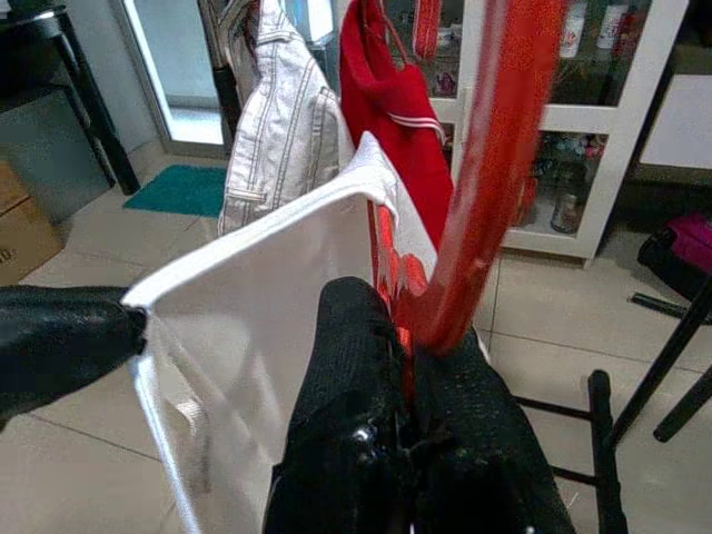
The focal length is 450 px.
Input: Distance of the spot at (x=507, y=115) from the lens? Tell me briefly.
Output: Looks like 6.2 cm.
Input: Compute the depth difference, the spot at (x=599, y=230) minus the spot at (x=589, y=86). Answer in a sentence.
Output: It's 17.8 cm farther away.
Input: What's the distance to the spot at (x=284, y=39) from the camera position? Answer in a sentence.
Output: Its depth is about 50.7 cm.
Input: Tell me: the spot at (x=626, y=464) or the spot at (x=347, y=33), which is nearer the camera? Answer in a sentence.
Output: The nearer one is the spot at (x=347, y=33).
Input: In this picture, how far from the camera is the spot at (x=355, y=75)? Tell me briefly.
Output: 50.4 cm.
